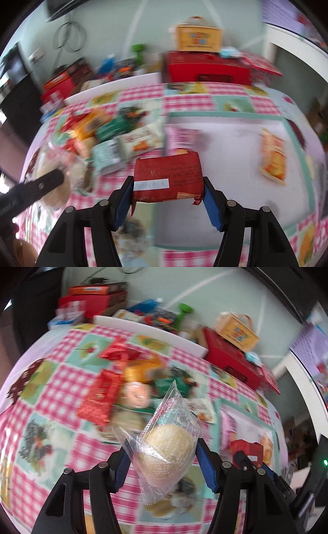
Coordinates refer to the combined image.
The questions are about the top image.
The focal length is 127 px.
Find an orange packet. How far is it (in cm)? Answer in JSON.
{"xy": [273, 156], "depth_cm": 14.6}
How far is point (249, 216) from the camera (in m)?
0.062
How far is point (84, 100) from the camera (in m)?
0.355
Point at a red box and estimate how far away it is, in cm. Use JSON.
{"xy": [207, 68], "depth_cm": 37.9}
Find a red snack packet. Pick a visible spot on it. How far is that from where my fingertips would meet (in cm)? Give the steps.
Where the fingertips would meet: pixel (167, 179), depth ~ 12.9 cm
Red snack packet: pixel (168, 176), depth ~ 10.3 cm
Ahead = object depth - fingertip depth = 10.3 - 12.9 = -2.6 cm
Right of the fingertips ~ 0.1 cm
Down from the fingertips ~ -1.0 cm
Straight-line distance = sqrt(ahead**2 + right**2 + down**2) = sqrt((-2.6)**2 + 0.1**2 + (-1.0)**2) = 2.8 cm
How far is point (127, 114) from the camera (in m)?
0.295
